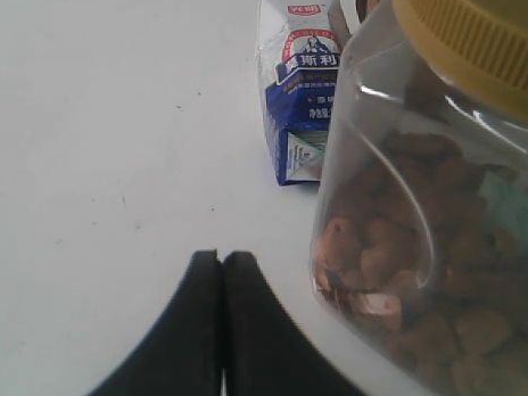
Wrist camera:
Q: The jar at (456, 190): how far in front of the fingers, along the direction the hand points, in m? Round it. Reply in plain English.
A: The fingertips would draw level with the jar at (456, 190) after a forward move of 0.02 m.
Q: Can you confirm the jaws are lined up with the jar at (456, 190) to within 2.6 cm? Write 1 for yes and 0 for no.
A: 0
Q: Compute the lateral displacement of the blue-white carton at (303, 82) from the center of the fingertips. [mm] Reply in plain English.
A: Laterally, the blue-white carton at (303, 82) lies away from the gripper tips by 38 mm right.
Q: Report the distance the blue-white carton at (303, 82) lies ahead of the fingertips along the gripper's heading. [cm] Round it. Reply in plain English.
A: Along the tool axis, the blue-white carton at (303, 82) sits beyond the tool tip by 15 cm.
